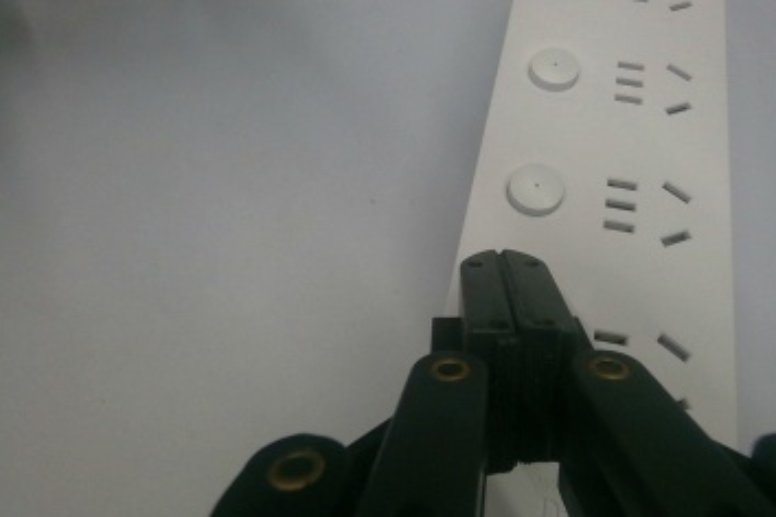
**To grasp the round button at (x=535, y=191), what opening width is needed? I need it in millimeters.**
15 mm

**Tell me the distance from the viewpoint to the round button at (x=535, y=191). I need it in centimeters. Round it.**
13 cm

